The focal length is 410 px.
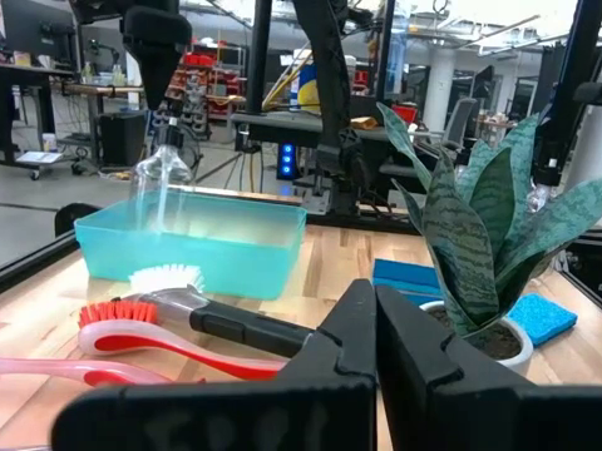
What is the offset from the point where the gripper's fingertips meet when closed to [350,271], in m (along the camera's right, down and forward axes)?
(0.052, 0.046, 0.476)

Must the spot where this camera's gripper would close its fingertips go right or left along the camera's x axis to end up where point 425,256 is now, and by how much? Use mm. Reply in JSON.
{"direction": "right", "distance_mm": 188}

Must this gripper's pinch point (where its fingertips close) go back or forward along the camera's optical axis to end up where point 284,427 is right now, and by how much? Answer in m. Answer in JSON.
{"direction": "back", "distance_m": 0.071}

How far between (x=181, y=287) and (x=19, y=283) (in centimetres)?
20.8

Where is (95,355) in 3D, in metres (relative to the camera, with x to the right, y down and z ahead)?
(-0.183, 0.117, 0.381)

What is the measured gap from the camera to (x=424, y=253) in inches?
26.48

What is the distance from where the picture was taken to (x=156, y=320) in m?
0.40

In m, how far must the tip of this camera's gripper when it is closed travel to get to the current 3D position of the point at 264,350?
0.29

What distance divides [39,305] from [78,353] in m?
0.10

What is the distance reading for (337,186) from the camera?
0.77 meters

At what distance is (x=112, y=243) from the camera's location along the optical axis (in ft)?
1.60

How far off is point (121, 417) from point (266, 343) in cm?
34.8

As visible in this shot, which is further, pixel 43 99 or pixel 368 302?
pixel 43 99

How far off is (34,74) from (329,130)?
3943 mm

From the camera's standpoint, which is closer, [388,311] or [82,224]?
[388,311]

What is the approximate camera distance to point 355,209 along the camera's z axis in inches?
30.96

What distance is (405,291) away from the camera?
516 millimetres

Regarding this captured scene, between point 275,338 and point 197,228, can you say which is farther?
point 197,228

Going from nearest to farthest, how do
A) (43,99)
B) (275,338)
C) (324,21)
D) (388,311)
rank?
(388,311)
(275,338)
(324,21)
(43,99)

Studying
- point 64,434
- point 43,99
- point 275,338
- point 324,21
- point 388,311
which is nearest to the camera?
point 64,434

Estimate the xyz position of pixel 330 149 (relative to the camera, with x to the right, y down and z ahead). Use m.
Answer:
(0.053, -0.132, 0.707)

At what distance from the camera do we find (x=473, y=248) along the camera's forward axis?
27.5cm

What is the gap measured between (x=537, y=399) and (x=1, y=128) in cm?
464.2

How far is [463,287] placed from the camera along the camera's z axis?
0.30 metres

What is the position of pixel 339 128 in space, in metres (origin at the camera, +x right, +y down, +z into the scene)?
(0.066, -0.164, 0.686)

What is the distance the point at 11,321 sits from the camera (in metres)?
0.42

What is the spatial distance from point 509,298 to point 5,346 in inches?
16.96
